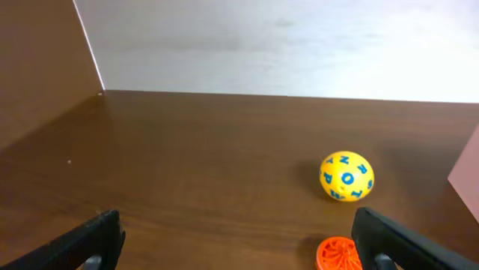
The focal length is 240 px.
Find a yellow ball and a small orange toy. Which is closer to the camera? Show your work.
Yellow ball: at (346, 175), depth ≈ 28.7 cm
Small orange toy: at (337, 254), depth ≈ 23.5 cm
Compare the depths: 23.5 < 28.7
Answer: small orange toy
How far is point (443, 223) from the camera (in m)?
0.289
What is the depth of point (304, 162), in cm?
39.8
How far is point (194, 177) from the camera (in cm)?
37.7
